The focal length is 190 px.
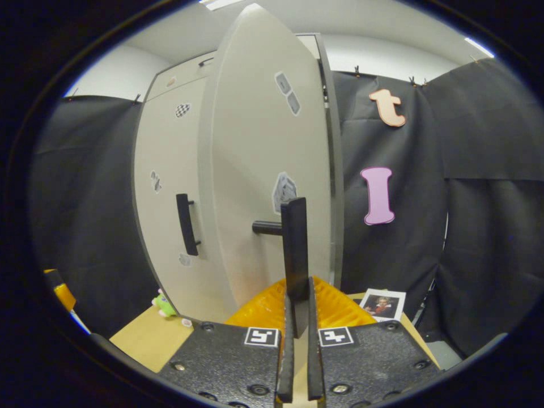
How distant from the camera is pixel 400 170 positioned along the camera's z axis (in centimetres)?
71.2

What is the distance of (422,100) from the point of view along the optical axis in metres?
0.614

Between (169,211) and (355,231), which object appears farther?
(355,231)

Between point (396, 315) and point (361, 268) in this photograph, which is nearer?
point (396, 315)

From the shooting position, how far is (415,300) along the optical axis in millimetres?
779

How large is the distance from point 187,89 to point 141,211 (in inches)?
14.21

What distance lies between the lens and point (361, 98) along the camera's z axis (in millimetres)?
697

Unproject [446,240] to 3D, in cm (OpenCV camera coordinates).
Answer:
(100.7, 24.1, 66.7)

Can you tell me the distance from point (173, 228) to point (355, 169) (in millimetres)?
761

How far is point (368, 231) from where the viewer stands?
30.98 inches

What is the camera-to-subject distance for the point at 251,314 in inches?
3.35

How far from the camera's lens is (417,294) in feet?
2.541

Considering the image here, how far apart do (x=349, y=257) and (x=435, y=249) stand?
584 mm

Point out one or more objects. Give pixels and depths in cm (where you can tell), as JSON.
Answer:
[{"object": "small green toy", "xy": [164, 305], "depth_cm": 56.9}, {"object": "open door leaf", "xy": [267, 169]}, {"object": "photo card", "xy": [383, 304], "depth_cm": 47.7}]

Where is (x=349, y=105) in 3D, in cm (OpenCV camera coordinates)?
(36.4, -56.1, 71.7)

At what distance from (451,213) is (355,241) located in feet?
2.045

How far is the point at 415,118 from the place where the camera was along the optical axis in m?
0.648
